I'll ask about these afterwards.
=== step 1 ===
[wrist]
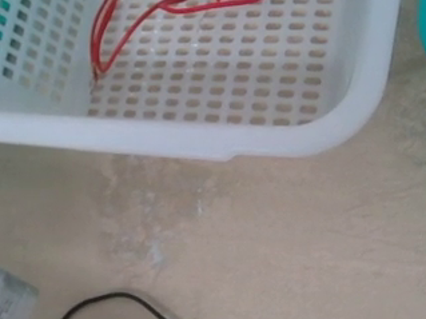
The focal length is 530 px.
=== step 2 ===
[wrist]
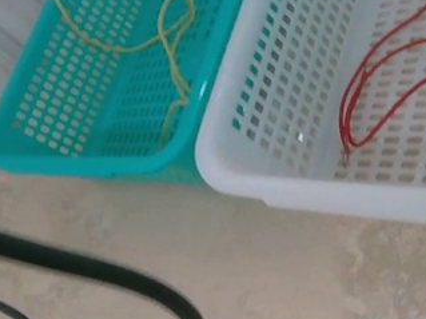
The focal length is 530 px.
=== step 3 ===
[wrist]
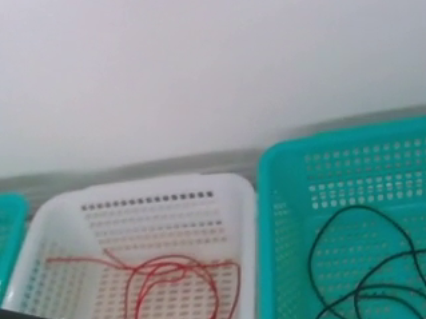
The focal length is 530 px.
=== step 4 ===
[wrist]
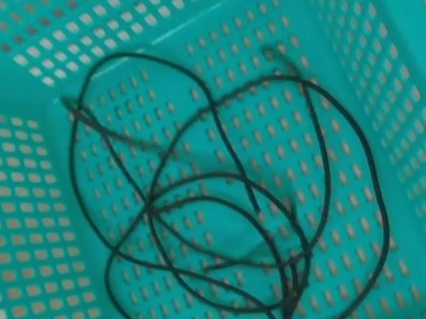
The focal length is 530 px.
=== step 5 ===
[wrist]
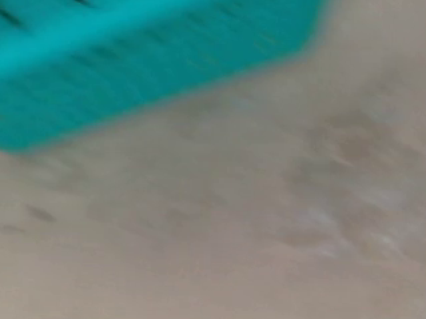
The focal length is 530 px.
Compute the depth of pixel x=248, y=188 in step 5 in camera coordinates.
26.9cm

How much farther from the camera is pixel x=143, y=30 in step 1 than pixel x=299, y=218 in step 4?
8.3cm

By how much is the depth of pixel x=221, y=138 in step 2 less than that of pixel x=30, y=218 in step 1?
5.5cm

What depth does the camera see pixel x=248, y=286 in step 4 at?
31.5cm

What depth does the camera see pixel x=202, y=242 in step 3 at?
63.0cm

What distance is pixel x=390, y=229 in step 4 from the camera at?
29.3cm

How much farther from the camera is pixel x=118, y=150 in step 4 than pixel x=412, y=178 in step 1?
5.5cm

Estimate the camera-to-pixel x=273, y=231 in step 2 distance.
40.0cm

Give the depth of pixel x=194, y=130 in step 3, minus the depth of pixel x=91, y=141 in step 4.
30.5cm

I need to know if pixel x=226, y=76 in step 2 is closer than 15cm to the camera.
No

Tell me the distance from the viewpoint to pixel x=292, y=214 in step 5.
25.8cm

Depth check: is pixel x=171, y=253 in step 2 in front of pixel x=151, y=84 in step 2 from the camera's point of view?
Yes

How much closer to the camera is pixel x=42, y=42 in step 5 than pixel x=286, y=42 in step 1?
15.5cm

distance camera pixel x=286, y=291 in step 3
50.5cm

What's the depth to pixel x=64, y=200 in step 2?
56.8cm

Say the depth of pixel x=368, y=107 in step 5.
27.7cm

